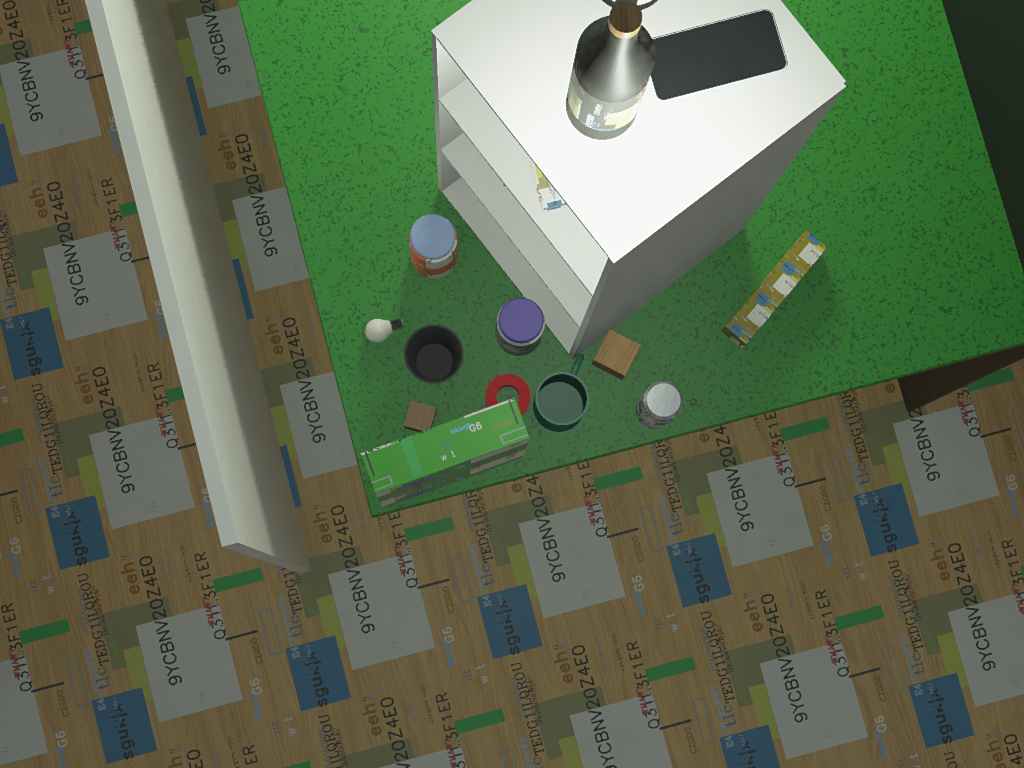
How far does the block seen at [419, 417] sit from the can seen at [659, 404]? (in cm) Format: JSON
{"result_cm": 34}

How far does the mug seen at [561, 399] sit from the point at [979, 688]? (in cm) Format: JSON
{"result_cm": 127}

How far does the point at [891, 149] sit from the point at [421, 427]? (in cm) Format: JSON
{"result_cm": 79}

